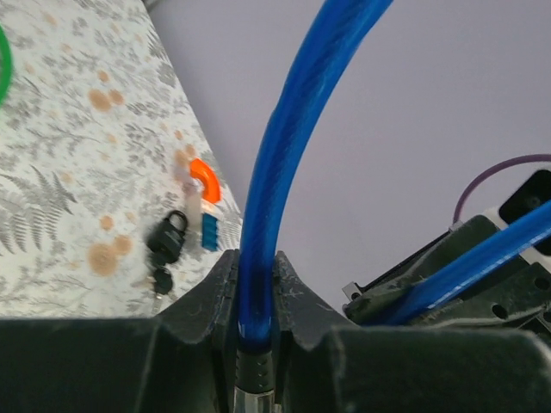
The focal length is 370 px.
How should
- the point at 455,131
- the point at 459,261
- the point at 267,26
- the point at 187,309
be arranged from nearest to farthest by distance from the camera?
1. the point at 187,309
2. the point at 459,261
3. the point at 455,131
4. the point at 267,26

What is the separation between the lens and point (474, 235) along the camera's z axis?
0.708 ft

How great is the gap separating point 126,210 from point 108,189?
0.04 metres

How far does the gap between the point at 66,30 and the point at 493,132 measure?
716 mm

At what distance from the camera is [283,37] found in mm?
726

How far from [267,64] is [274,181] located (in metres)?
0.70

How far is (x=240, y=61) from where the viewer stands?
771mm

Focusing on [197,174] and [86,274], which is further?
[197,174]

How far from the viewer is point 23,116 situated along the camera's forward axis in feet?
1.53

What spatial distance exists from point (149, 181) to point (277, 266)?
0.55m

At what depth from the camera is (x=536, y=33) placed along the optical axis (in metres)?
0.57

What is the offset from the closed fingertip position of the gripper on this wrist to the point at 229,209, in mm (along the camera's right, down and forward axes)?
(-91, -14, 644)

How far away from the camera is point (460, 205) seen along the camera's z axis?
0.67m

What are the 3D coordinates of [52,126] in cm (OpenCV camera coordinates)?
(-30.9, -11.2, 49.6)

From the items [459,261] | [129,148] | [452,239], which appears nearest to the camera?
[459,261]

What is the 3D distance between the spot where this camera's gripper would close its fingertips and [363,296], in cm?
5.1

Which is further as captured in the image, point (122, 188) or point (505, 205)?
point (122, 188)

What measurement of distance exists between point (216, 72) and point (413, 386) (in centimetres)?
83.6

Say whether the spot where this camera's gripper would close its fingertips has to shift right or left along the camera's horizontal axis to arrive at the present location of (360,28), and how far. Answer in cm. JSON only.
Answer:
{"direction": "right", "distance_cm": 2.8}

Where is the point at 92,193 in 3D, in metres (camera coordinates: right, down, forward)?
(-0.261, -0.019, 0.515)

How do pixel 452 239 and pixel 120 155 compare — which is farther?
pixel 120 155

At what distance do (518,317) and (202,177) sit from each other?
55.2 centimetres

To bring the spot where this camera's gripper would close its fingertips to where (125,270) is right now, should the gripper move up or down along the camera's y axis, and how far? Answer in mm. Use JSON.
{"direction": "down", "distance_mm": 71}

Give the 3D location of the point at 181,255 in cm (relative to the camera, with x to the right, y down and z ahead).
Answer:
(-16.1, 8.4, 62.3)

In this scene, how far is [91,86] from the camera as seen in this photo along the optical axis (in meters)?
0.58

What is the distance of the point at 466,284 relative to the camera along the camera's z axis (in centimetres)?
16.3

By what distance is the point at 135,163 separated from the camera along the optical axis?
23.86 inches
